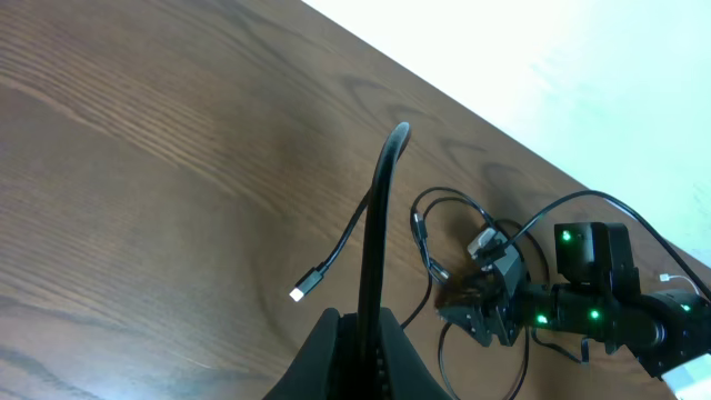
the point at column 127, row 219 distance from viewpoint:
40.5 centimeters
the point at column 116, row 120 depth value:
42.9 centimeters
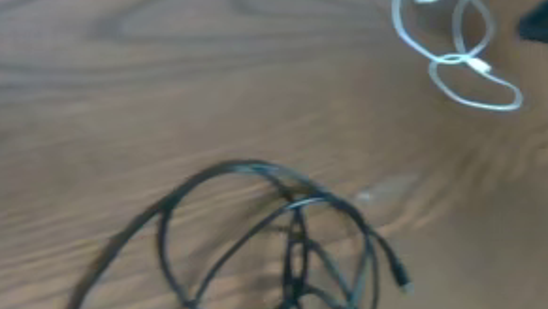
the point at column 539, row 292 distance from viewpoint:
58.7 centimeters
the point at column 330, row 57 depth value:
61.1 centimeters
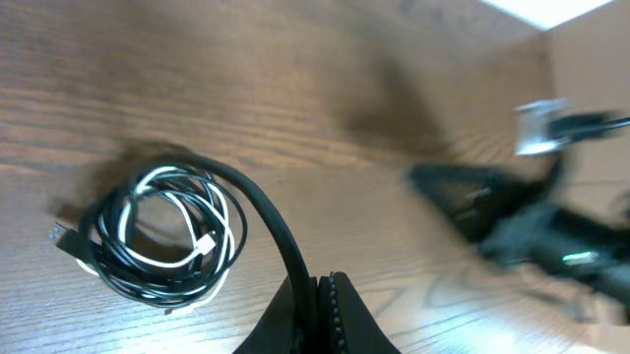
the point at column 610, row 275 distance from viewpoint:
22.3 centimeters
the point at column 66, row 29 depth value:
27.6 centimeters
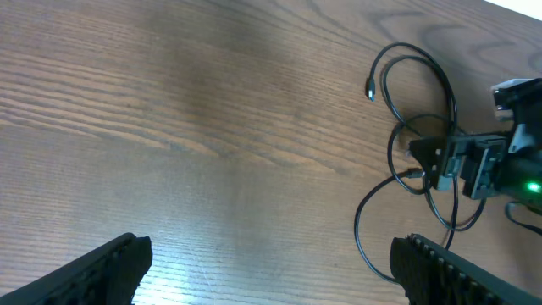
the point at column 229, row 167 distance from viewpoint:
34.8 centimeters
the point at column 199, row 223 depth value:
33.2 centimeters
